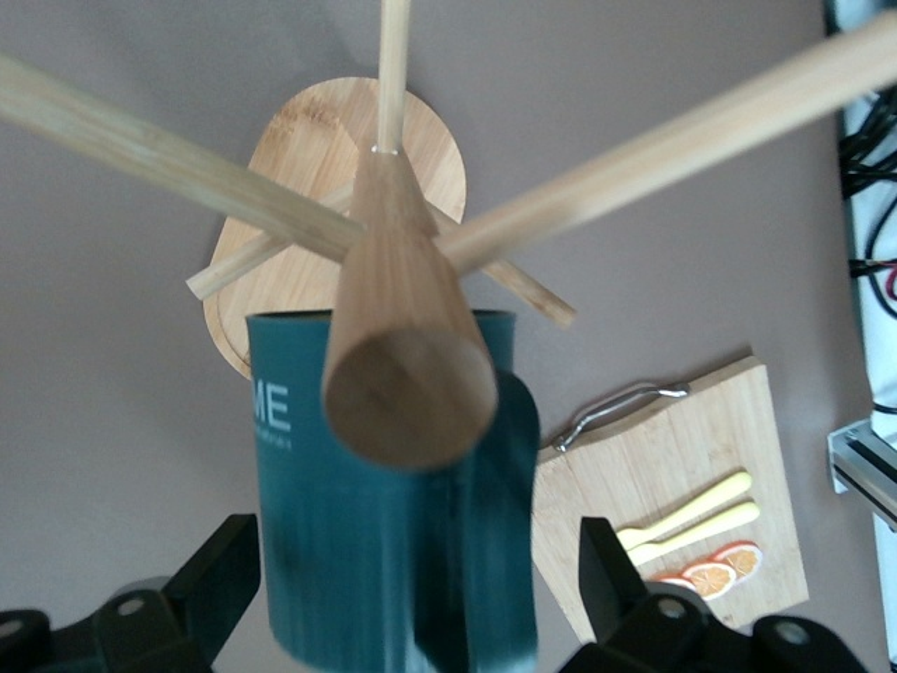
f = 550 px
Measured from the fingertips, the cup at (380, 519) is 2.2 inches away.
